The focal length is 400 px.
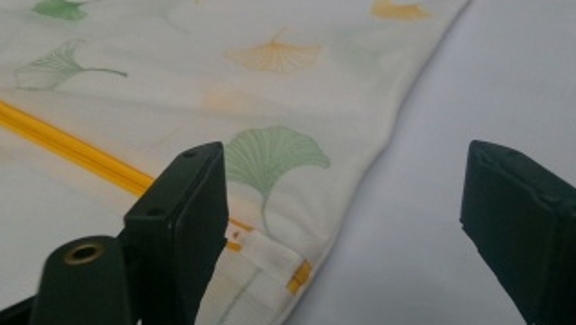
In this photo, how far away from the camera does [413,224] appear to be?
6.63 inches

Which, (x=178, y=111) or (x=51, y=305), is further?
(x=178, y=111)

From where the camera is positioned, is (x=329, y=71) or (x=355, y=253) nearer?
(x=355, y=253)

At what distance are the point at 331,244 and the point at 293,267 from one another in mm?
19

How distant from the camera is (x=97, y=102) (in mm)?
224

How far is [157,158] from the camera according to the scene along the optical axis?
195 mm

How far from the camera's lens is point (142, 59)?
0.25m

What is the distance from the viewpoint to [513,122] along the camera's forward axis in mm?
203

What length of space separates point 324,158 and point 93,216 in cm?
10.6

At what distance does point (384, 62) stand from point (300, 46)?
0.06m

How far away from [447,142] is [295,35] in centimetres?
12.4

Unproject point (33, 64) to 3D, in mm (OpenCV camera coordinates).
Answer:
(-156, -61, 248)

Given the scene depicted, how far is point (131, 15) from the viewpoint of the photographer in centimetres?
28.1

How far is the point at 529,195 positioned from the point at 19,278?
0.18 metres

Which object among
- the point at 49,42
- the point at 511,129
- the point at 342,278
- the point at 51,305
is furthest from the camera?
the point at 49,42

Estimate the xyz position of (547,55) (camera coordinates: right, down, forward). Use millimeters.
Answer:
(166, -68, 238)

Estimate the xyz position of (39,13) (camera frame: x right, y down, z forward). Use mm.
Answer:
(-177, -107, 285)

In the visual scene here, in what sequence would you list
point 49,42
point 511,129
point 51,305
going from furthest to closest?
1. point 49,42
2. point 511,129
3. point 51,305

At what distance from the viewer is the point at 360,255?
16.0 cm

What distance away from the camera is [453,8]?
0.902 ft

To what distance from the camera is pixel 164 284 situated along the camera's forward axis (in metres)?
0.07

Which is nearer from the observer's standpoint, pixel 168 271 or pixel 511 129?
pixel 168 271

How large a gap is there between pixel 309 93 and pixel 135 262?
16.6 cm
